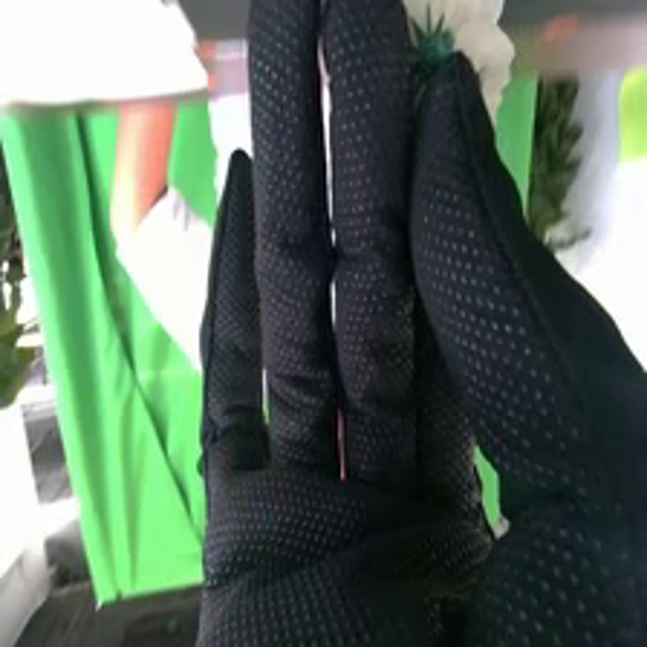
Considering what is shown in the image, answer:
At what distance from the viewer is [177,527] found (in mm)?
1489

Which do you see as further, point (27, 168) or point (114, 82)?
point (27, 168)

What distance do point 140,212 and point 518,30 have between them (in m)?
0.578

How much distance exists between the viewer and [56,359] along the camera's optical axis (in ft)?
4.161

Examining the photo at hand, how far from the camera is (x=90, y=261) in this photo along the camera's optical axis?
4.089ft

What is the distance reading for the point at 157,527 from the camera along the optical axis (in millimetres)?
1475

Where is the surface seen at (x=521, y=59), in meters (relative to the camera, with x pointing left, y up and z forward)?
(-0.171, 0.129, 0.284)

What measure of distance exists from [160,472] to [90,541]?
0.355 meters

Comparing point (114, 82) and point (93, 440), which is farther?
point (93, 440)

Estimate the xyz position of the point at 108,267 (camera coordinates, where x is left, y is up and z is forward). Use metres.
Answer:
(0.857, 0.120, 1.270)

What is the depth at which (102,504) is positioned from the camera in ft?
4.648

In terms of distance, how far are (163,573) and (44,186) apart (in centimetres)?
103.7

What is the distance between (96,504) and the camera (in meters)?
1.410

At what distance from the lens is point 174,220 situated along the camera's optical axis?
23.22 inches

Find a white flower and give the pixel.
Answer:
[486,47]

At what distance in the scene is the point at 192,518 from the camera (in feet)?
4.913

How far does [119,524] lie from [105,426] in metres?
0.274
